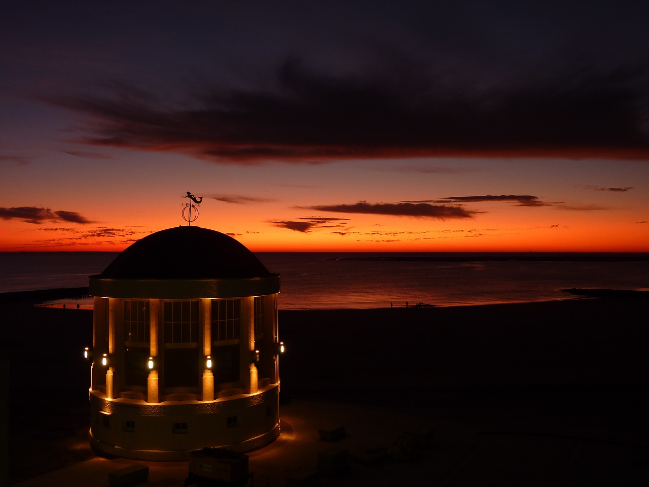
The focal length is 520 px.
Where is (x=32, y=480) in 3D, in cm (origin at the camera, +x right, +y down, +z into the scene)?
(-1084, 879, 1944)

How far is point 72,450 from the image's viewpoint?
76.1 ft

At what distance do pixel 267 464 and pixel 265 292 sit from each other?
23.9ft

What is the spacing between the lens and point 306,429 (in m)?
25.8

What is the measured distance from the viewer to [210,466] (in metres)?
18.8

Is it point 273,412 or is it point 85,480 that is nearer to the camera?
point 85,480

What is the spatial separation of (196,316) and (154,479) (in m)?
6.62

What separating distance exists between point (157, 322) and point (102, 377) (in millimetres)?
4494

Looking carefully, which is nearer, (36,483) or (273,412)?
(36,483)

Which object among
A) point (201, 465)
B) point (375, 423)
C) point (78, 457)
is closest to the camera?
point (201, 465)

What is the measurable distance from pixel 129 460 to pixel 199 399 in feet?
12.1

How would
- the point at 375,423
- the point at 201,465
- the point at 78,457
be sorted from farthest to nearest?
the point at 375,423, the point at 78,457, the point at 201,465

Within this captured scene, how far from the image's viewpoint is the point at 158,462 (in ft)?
71.1

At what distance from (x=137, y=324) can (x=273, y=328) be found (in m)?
6.25

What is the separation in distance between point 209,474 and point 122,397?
6343 mm

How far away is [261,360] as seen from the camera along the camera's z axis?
25125 millimetres

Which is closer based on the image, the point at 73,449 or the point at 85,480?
the point at 85,480

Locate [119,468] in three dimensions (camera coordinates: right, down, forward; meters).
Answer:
(-8.07, 8.86, 20.67)

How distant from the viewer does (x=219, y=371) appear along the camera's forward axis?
23.4 m

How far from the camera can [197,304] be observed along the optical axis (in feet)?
75.9

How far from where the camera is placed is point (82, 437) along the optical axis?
24.9m

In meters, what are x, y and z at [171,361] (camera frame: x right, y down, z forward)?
(-6.68, 5.15, 22.92)

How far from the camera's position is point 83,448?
23484 millimetres
